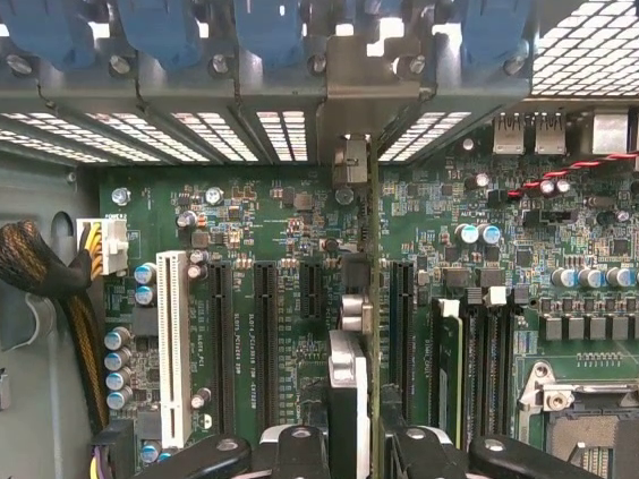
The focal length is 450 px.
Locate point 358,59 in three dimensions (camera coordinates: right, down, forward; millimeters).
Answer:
(8, -37, 92)

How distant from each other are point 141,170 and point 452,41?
15.3cm

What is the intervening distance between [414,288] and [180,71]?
144 millimetres

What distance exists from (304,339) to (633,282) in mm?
155

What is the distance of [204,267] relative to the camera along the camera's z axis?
198 mm

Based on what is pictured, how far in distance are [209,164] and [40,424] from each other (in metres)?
0.123

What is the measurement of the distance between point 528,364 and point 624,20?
0.497 feet

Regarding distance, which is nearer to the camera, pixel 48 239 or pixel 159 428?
pixel 48 239

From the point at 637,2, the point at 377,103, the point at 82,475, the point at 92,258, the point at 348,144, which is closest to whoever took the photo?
the point at 637,2

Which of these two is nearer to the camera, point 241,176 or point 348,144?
point 348,144

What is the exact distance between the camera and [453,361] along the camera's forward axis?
181 millimetres

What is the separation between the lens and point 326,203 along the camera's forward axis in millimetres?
202

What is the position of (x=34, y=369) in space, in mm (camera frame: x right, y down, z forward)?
(-107, 49, 165)

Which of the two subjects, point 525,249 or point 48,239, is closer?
point 48,239

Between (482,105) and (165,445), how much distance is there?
181mm

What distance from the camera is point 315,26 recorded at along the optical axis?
0.091 m

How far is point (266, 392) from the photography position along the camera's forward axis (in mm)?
203

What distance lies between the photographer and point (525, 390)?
8.02 inches

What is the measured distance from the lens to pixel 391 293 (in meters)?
0.201

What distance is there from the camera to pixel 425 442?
0.328 feet

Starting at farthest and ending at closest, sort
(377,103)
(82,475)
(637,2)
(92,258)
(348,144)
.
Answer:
1. (82,475)
2. (92,258)
3. (348,144)
4. (377,103)
5. (637,2)

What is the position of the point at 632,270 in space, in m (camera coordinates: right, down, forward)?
(0.146, 0.014, 0.203)

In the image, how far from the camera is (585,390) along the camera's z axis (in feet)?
0.650
